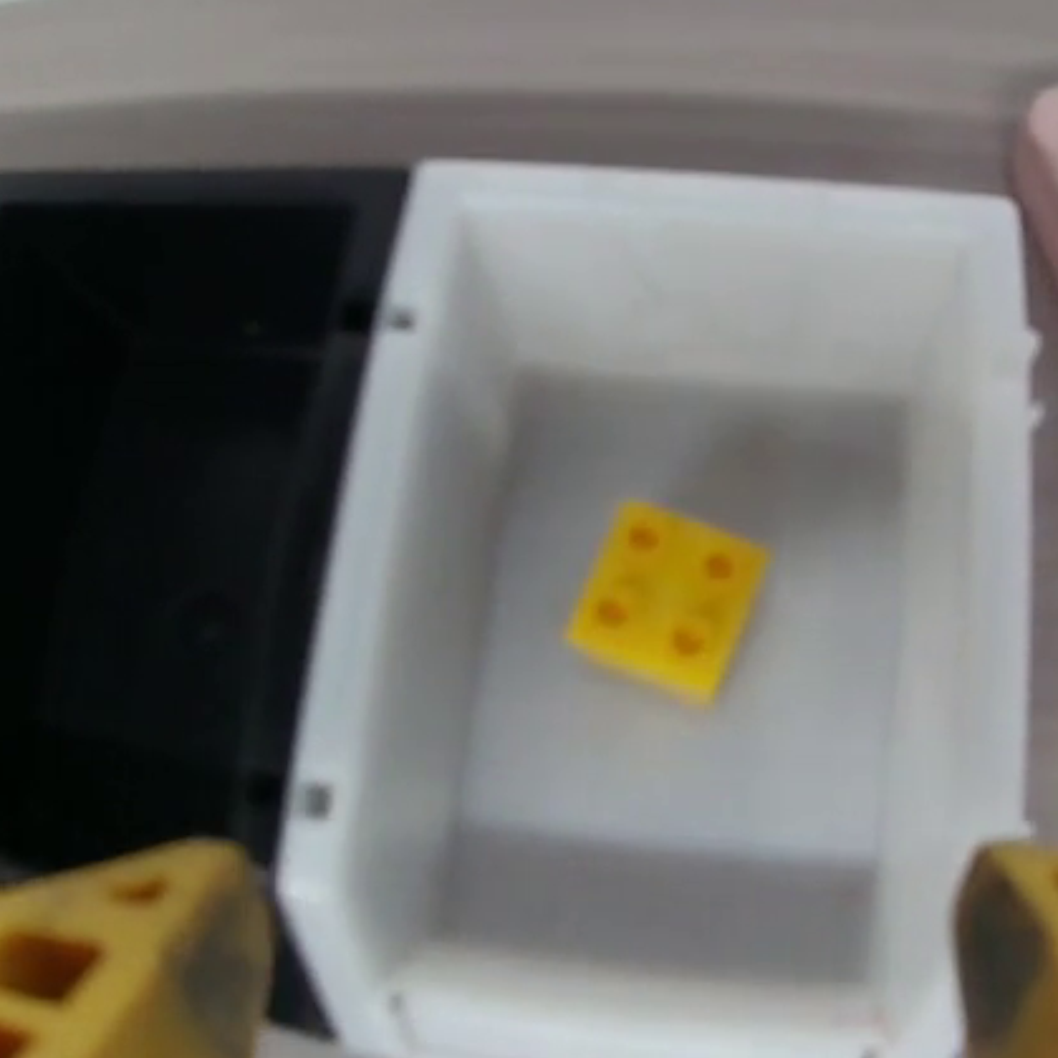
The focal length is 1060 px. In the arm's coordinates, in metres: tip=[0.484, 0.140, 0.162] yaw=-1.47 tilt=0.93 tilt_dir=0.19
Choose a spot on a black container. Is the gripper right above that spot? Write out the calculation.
Black container: at (92, 564)
Going straight down, the gripper lands at: (707, 881)
Error right in the image ≈ -0.165 m
Error up in the image ≈ 0.075 m
Image right, in the arm's axes = (cos(yaw), sin(yaw)) = (cos(-1.47), sin(-1.47)) = (0.101, -0.995)
Image up, in the arm's axes = (-sin(yaw), cos(yaw)) = (0.995, 0.101)
Move = error right * image right + error up * image up = -0.165 * (0.101, -0.995) + 0.075 * (0.995, 0.101) = (0.058, 0.172) m
Goal = tip + move = (0.484, 0.140) + (0.058, 0.172) = (0.542, 0.312) m
Length of the move = sqrt(0.058^2 + 0.172^2) = 0.182 m
Lined up (within 0.02 m)? 0.182 >= 0.02, so no
